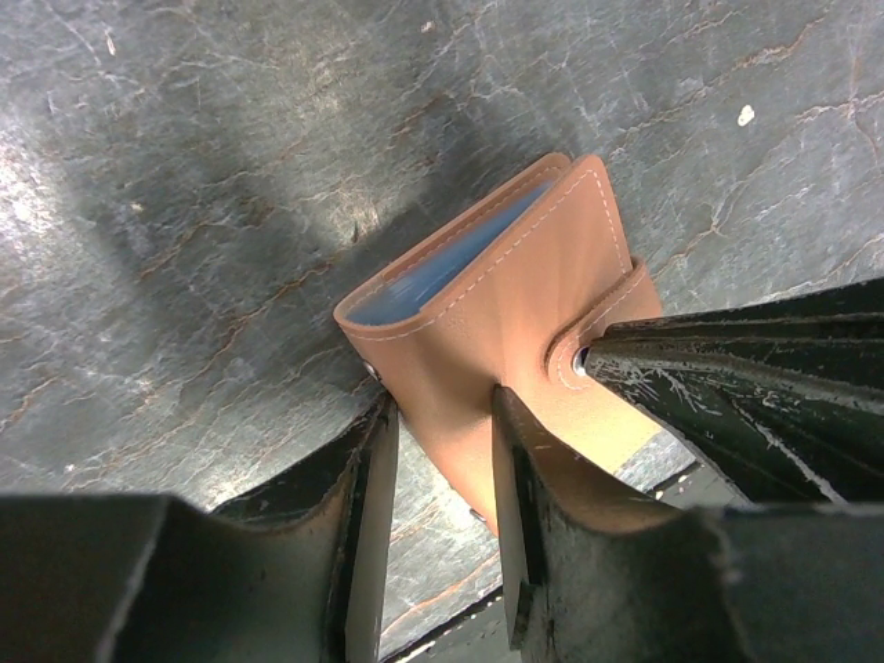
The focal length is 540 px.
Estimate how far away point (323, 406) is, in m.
0.142
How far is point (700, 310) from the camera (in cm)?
20.2
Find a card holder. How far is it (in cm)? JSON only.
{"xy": [495, 303], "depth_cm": 12.8}
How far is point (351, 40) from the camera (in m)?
0.109
